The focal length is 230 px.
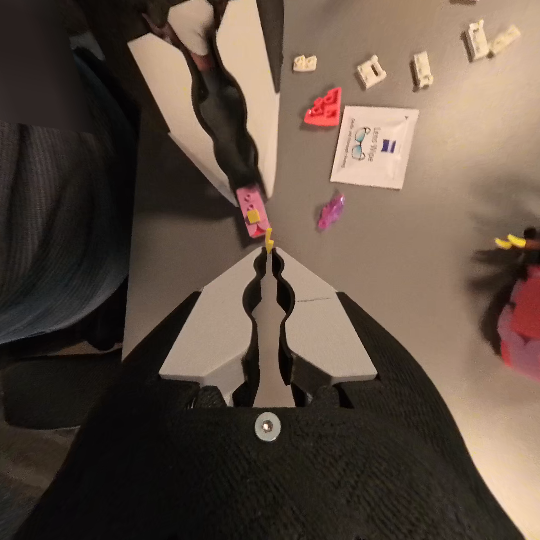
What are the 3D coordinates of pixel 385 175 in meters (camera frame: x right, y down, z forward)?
(0.083, -0.068, 0.163)

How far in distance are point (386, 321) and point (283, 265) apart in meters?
0.10

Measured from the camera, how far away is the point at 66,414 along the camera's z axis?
0.29 metres

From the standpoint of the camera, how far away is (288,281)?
103mm

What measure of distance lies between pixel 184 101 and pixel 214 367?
0.14 m

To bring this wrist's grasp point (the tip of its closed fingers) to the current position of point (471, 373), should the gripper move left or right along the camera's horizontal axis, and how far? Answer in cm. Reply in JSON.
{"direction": "right", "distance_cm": 13.5}

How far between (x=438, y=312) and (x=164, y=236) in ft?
0.72

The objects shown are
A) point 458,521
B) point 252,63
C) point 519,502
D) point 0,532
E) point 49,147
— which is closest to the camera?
point 458,521

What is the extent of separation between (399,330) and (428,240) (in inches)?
2.60

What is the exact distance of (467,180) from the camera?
0.15 metres

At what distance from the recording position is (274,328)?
178mm

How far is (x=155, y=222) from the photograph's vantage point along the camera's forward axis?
0.656 feet

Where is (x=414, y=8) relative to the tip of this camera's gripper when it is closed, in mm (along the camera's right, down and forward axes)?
(103, -172, 8)

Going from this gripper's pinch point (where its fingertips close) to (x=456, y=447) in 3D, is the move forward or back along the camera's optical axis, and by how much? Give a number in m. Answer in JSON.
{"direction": "back", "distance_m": 0.103}

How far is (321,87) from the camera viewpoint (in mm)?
173

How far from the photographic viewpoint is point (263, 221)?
0.17 meters

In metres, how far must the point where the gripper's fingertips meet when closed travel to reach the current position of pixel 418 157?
0.12

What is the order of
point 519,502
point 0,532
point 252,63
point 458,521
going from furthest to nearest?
1. point 0,532
2. point 519,502
3. point 252,63
4. point 458,521

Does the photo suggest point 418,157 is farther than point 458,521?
Yes

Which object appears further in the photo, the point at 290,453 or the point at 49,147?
the point at 49,147

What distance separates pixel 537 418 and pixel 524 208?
13.4 cm

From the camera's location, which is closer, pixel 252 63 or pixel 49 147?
pixel 252 63

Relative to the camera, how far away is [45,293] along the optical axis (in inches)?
8.59

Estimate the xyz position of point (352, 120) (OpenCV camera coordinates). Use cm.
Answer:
(6.1, -11.1, 16.7)

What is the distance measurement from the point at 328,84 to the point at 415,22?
6.9 centimetres

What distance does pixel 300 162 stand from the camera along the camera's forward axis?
0.18 meters

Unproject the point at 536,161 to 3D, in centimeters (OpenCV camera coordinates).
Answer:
(17.1, -7.0, 14.6)
